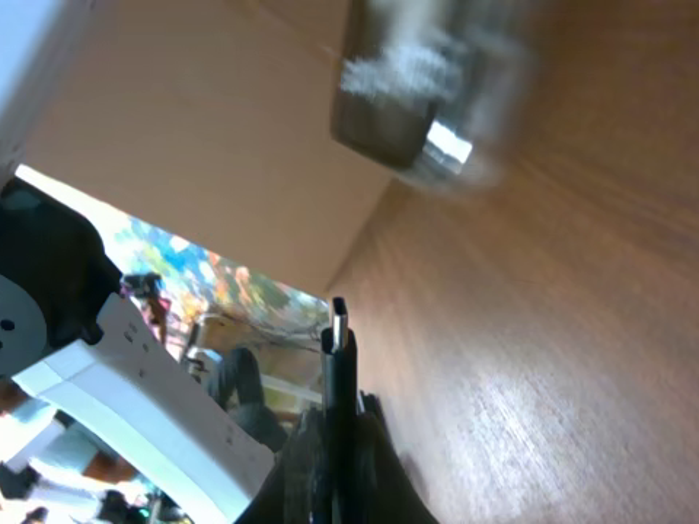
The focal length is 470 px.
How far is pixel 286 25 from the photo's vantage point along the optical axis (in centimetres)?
73.8

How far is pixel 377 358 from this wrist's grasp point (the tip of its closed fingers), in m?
0.531

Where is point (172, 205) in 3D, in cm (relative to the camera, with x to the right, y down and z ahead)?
(-31.3, -9.9, 83.5)

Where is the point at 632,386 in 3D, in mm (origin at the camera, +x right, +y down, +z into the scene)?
(181, 80, 301)

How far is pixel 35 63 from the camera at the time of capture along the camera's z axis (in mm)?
204

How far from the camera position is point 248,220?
86.3 cm

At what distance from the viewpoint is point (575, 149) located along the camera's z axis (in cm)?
43.6

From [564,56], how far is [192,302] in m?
2.379

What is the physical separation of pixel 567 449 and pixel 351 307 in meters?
0.461

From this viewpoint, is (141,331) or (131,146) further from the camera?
(131,146)

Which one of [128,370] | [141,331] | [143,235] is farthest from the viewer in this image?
[143,235]

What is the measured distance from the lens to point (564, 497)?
0.313 m

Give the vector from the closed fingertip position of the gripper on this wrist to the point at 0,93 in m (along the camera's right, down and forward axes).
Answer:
(-0.149, -0.107, 0.105)

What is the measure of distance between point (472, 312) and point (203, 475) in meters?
0.291

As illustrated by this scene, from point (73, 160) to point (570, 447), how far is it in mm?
827

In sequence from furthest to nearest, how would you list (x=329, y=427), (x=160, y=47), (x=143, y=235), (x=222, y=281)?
1. (x=222, y=281)
2. (x=143, y=235)
3. (x=160, y=47)
4. (x=329, y=427)

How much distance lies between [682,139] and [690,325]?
0.143 metres

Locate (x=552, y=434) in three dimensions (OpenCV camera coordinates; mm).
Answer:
(146, 124, 340)

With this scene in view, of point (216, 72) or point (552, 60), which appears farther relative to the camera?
point (216, 72)

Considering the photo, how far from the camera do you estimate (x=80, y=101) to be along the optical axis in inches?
29.57

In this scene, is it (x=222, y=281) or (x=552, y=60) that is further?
(x=222, y=281)

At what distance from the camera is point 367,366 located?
63.5 cm

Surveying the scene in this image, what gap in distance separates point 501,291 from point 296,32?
0.539 metres

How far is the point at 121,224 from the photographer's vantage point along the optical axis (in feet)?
7.763

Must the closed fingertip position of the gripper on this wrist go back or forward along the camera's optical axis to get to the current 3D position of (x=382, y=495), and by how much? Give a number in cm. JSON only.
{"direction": "back", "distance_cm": 3.4}

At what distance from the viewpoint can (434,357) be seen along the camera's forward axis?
0.505m

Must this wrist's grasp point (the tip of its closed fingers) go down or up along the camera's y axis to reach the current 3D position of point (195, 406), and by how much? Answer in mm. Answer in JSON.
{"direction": "down", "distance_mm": 64}
